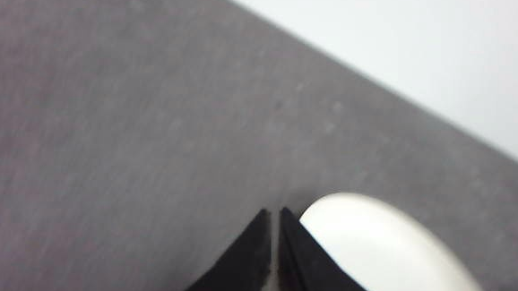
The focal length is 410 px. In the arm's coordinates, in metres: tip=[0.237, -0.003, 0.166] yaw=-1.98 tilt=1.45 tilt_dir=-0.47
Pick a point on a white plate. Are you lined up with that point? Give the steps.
White plate: pixel (395, 266)
Where the gripper would land, going straight down: below the picture
Offset right in the picture ≈ 0.186 m
Offset up in the picture ≈ 0.167 m
Picture right, in the arm's axes = (cos(yaw), sin(yaw)) = (cos(-1.98), sin(-1.98)) = (-0.398, -0.917)
Picture up, in the arm's axes = (-sin(yaw), cos(yaw)) = (0.917, -0.398)
Move = offset right × picture right + offset up × picture up = 0.186 × (-0.398, -0.917) + 0.167 × (0.917, -0.398) = (0.079, -0.237) m
Goal = tip + move = (0.237, -0.003) + (0.079, -0.237) = (0.316, -0.240) m
Length of the move = √(0.079² + (-0.237)²) = 0.250 m
Lined up (within 0.02 m)? 0.250 ≥ 0.02, so no
